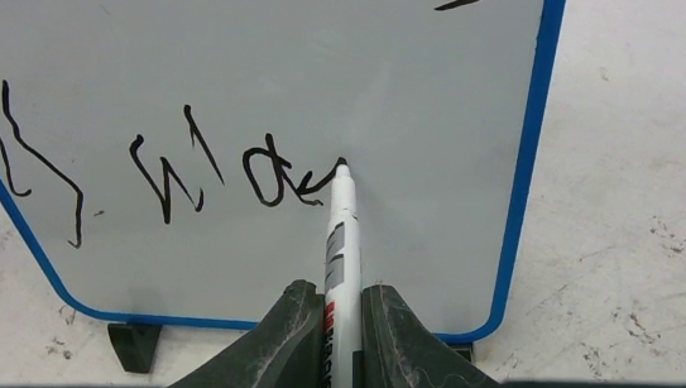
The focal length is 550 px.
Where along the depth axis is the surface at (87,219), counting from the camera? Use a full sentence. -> The distance from the camera to the surface at (87,219) comes out to 23.0cm.
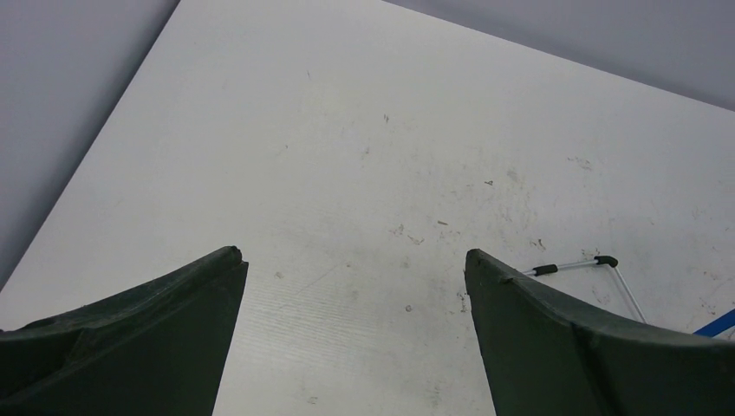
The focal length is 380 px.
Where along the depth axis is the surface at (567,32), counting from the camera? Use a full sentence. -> The distance from the camera to the surface at (567,32) comes out to 60.0cm.
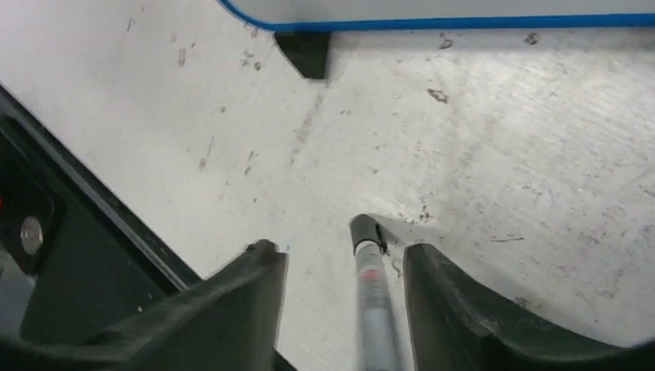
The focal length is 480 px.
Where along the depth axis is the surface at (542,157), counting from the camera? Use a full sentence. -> The distance from the camera to the surface at (542,157) comes out to 18.6cm.
